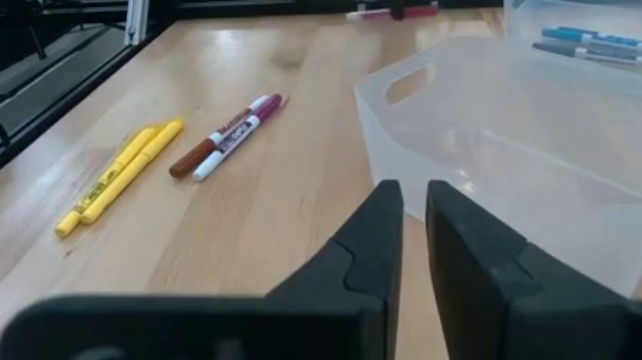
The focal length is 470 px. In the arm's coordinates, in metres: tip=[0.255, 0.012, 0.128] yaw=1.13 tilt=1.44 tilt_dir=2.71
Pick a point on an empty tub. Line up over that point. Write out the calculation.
Empty tub: at (556, 150)
Where the gripper would land: below the image
Error right in the image: about 0.132 m
Error up in the image: about 0.231 m
Image right, in the arm's axes = (cos(yaw), sin(yaw)) = (cos(1.13), sin(1.13)) = (0.427, 0.904)
Image up, in the arm's axes = (-sin(yaw), cos(yaw)) = (-0.904, 0.427)
Move = error right * image right + error up * image up = 0.132 * (0.427, 0.904) + 0.231 * (-0.904, 0.427) = (-0.152, 0.218) m
Goal = tip + move = (0.255, 0.012) + (-0.152, 0.218) = (0.103, 0.230) m
Length of the move = sqrt((-0.152)^2 + 0.218^2) = 0.266 m
Lined up before the move (within 0.02 m)? 0.266 >= 0.02, so no
